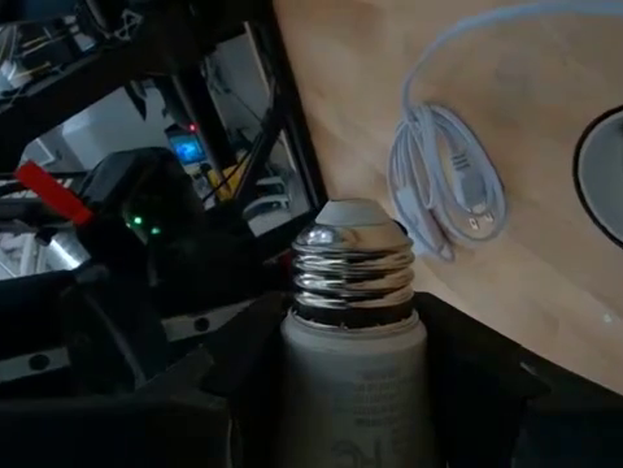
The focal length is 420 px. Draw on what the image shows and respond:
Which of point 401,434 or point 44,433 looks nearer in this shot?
point 44,433

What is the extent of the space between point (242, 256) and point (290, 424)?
4.82 inches

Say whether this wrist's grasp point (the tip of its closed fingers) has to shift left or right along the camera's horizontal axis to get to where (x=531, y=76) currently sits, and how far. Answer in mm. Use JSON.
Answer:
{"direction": "right", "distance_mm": 99}

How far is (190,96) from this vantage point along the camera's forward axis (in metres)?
0.928

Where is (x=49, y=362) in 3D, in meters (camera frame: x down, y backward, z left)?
(0.052, -0.170, 0.106)

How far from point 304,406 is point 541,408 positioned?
42mm

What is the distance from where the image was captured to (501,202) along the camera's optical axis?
0.888 ft

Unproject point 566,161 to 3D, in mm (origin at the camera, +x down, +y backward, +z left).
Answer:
(-37, -214, -130)

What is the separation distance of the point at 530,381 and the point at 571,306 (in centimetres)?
24.0

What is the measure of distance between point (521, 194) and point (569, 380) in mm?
222

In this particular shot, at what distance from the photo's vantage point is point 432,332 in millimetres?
88

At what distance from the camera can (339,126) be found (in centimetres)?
50.1

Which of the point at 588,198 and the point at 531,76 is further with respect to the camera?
the point at 531,76

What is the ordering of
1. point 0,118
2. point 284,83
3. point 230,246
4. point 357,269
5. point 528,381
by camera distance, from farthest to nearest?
1. point 284,83
2. point 0,118
3. point 230,246
4. point 357,269
5. point 528,381

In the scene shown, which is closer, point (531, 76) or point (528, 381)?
point (528, 381)

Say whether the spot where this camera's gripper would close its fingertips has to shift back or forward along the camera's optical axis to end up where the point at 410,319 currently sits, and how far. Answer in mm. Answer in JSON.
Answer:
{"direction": "back", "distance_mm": 22}

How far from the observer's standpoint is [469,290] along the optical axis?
38.9 centimetres

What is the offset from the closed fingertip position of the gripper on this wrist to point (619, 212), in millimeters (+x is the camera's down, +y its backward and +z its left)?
(-25, -2, -71)

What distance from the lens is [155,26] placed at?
463 mm

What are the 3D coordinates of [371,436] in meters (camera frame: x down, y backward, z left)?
(0.037, -0.077, -0.011)

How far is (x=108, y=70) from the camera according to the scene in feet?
1.495

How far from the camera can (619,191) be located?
0.364ft

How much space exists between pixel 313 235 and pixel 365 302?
18 mm

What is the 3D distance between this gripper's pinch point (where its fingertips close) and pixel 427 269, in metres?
0.371

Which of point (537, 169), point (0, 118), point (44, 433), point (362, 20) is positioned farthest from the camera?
point (0, 118)

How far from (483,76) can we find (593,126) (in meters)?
0.156

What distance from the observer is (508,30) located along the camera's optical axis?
0.211 meters
